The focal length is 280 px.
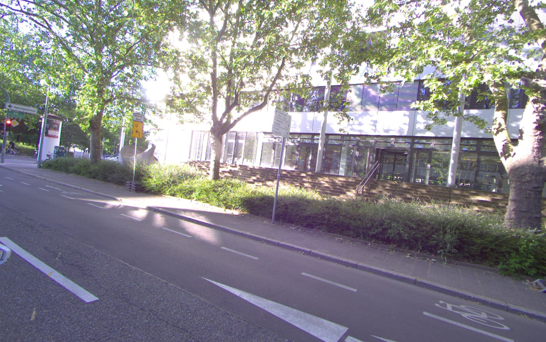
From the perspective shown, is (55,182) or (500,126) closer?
(500,126)

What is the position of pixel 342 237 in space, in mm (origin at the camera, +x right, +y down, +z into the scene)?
(1993, 1646, 8152)

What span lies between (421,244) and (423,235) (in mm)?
229

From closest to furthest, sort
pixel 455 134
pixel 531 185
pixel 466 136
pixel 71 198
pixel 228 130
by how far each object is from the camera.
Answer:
1. pixel 531 185
2. pixel 71 198
3. pixel 228 130
4. pixel 455 134
5. pixel 466 136

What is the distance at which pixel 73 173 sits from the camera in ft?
55.7

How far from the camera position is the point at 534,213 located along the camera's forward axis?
653 cm

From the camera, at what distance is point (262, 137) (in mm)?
26728

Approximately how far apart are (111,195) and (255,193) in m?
6.15

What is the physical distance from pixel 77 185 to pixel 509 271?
632 inches

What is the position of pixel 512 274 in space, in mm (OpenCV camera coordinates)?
(5213, 2004, 6147)

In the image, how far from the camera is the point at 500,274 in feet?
20.4

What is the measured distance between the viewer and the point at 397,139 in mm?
24108

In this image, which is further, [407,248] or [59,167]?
[59,167]

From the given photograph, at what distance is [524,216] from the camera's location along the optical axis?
260 inches

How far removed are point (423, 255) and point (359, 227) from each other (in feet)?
5.69

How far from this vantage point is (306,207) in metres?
9.51

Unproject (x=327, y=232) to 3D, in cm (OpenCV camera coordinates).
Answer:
(160, 156, 850)

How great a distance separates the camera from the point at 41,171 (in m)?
17.7

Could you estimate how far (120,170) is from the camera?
14282mm

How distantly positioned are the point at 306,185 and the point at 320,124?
7724 mm

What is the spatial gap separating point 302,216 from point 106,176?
1180cm

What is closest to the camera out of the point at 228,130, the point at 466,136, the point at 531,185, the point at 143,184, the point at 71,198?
the point at 531,185

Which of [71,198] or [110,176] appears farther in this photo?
[110,176]
